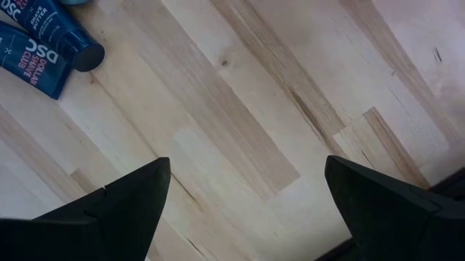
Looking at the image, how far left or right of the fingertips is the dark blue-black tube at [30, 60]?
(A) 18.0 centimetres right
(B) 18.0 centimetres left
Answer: (B) 18.0 centimetres left
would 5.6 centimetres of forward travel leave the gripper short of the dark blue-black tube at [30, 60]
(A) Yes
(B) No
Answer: (A) Yes
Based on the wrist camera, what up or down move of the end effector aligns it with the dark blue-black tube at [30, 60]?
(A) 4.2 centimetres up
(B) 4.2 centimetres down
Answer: (A) 4.2 centimetres up
